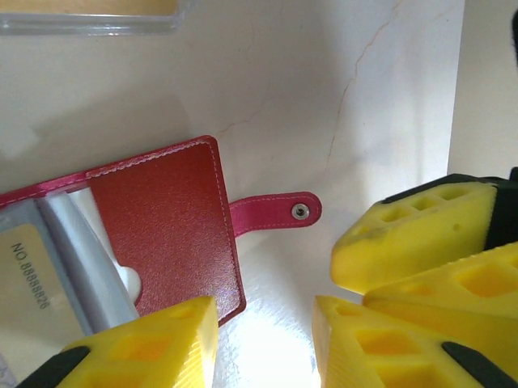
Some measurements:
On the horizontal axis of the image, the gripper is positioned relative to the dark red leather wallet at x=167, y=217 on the right.
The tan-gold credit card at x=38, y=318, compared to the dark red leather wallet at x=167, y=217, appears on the left side in the image.
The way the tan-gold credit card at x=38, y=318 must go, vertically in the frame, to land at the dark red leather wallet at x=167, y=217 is up.
